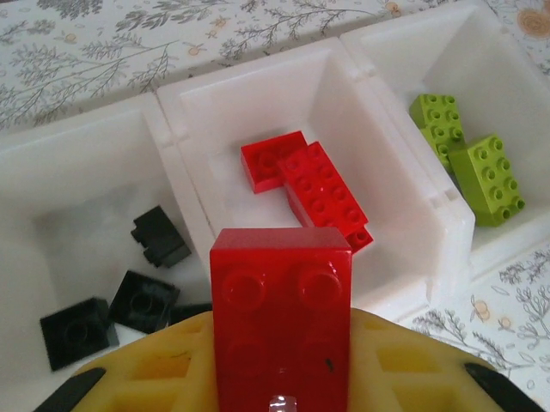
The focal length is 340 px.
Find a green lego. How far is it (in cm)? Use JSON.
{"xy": [487, 184], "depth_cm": 24.3}
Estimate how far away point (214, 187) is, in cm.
17.3
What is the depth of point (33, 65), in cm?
28.0
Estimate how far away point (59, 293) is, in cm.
21.9
